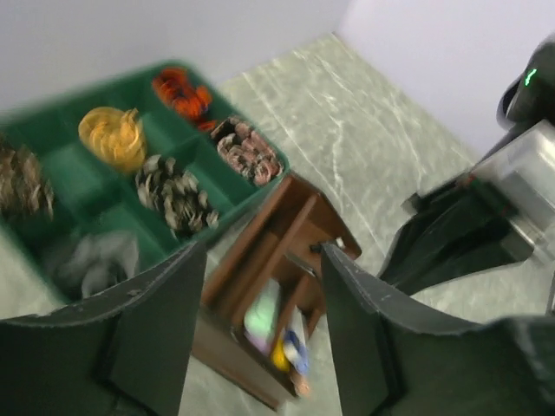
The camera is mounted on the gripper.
[request] Can you see if the green divided tray located at (97, 201) is left of the fingertips? True or false?
[reply] True
[request] What is the depth gap between the gripper fingertips and the organiser located at (297, 218), along the approach direction only (cm)?
[reply] ~13.9 cm
[request] How long is a straight line from the fingertips to the grey cloth located at (85, 266) (cm)?
[reply] ~23.9 cm
[request] How much approach distance remains between the fingertips and the green divided tray located at (97, 201) (cm)?
[reply] ~16.9 cm
[request] How far do the fingertips need to slide left or right to match up with the organiser located at (297, 218) (cm)?
[reply] 2.7 cm to the right
